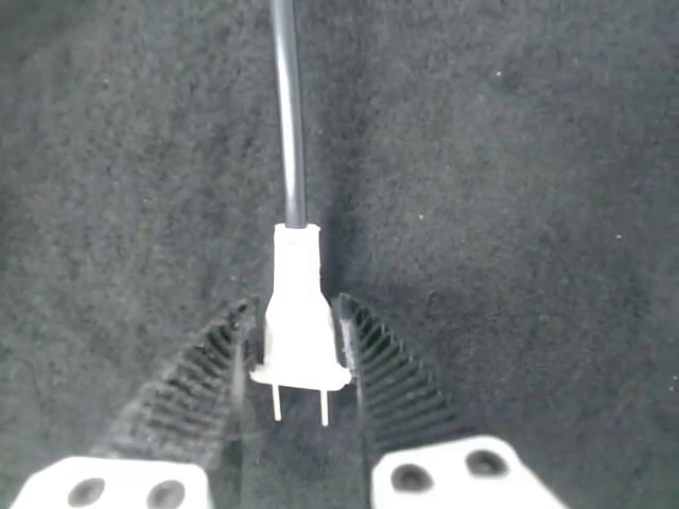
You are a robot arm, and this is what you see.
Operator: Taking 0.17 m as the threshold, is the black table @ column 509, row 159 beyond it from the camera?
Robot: no
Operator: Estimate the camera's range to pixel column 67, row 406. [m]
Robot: It's 0.132 m away.
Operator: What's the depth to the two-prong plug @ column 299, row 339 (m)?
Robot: Estimated at 0.113 m.
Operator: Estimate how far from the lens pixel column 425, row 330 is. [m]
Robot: Pixel column 425, row 330 sits about 0.133 m away.
